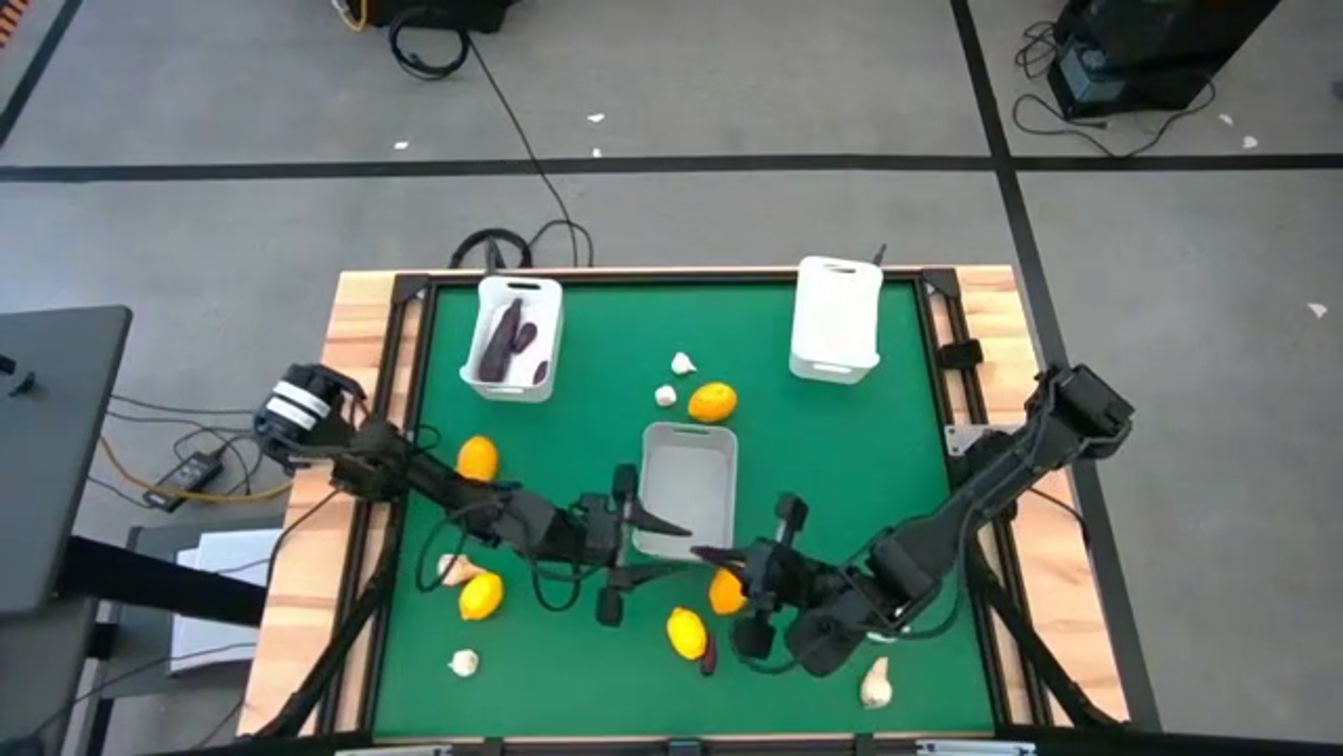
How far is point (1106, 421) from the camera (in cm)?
65.6
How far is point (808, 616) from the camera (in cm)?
62.6
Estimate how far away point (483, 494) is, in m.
0.786
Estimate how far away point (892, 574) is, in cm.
64.9
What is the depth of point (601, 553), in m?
0.730
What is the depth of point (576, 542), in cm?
77.9
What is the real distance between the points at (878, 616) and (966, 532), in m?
0.117
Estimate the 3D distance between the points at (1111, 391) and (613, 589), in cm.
55.9
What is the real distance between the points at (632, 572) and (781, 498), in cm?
19.0
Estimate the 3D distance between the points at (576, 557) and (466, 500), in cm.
14.2
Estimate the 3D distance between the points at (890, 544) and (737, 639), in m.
0.196
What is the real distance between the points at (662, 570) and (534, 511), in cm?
16.9
